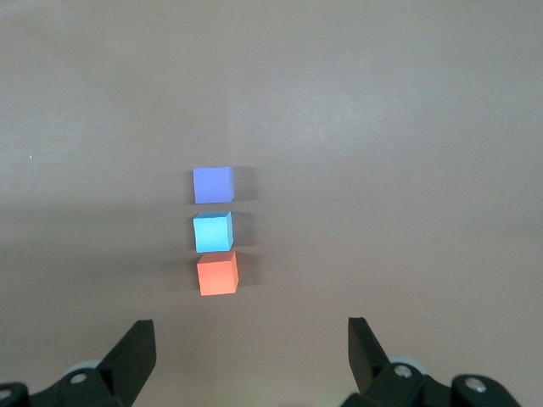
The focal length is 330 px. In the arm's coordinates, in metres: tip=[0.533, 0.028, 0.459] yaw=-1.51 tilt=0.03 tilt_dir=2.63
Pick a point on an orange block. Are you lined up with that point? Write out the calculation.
Orange block: pixel (217, 267)
Where the gripper would land: (269, 201)
Error right in the picture ≈ -0.093 m
Error up in the picture ≈ -0.112 m
Picture right, in the arm's axes = (cos(yaw), sin(yaw)) = (cos(-1.51), sin(-1.51)) = (0.061, -0.998)
Picture up, in the arm's axes = (-sin(yaw), cos(yaw)) = (0.998, 0.061)
Move = error right × picture right + error up × picture up = -0.093 × (0.061, -0.998) + (-0.112) × (0.998, 0.061) = (-0.117, 0.086) m
Target = tip + move = (0.533, 0.028) + (-0.117, 0.086) = (0.416, 0.114) m
Length of the move = √((-0.117)² + 0.086²) = 0.145 m
Lined up (within 0.02 m)? 0.145 ≥ 0.02, so no
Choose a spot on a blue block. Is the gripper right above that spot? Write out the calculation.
Blue block: pixel (214, 233)
Where the gripper would land: (269, 201)
Error right in the picture ≈ -0.096 m
Error up in the picture ≈ -0.048 m
Picture right, in the arm's axes = (cos(yaw), sin(yaw)) = (cos(-1.51), sin(-1.51)) = (0.061, -0.998)
Picture up, in the arm's axes = (-sin(yaw), cos(yaw)) = (0.998, 0.061)
Move = error right × picture right + error up × picture up = -0.096 × (0.061, -0.998) + (-0.048) × (0.998, 0.061) = (-0.054, 0.093) m
Target = tip + move = (0.533, 0.028) + (-0.054, 0.093) = (0.479, 0.121) m
Length of the move = √((-0.054)² + 0.093²) = 0.108 m
Lined up (within 0.02 m)? 0.108 ≥ 0.02, so no
